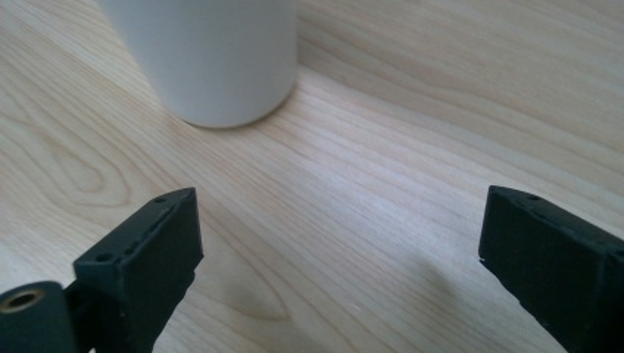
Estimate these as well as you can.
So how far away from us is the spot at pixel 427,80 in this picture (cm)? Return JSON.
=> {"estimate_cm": 15.7}
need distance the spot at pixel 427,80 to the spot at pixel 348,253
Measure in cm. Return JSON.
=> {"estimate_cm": 9.6}
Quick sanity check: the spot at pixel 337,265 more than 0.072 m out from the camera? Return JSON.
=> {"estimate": true}
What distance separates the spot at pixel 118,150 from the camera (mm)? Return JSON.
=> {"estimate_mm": 139}
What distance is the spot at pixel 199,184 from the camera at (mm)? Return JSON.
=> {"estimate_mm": 131}
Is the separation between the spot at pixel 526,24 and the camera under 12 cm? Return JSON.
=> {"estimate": false}
